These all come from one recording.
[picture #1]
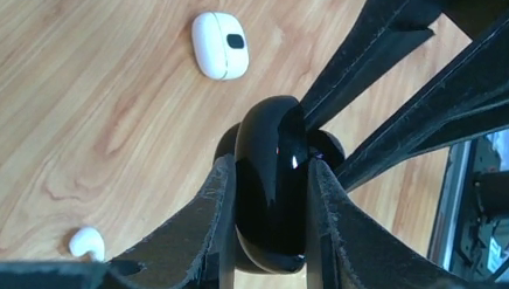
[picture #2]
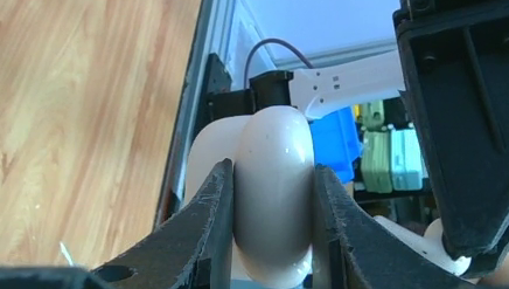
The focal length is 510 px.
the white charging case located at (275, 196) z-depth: 5.3 in
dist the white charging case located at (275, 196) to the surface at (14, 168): 13.1 in
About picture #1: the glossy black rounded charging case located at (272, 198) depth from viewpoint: 5.5 in
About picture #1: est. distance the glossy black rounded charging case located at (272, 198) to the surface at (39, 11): 9.8 in
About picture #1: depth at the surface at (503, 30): 4.7 in
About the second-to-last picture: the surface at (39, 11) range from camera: 12.5 in
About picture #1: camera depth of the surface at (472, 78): 4.9 in
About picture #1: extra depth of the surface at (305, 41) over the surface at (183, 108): 4.3 in
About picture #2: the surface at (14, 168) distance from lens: 15.9 in
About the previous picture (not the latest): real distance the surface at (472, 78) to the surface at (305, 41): 14.7 in
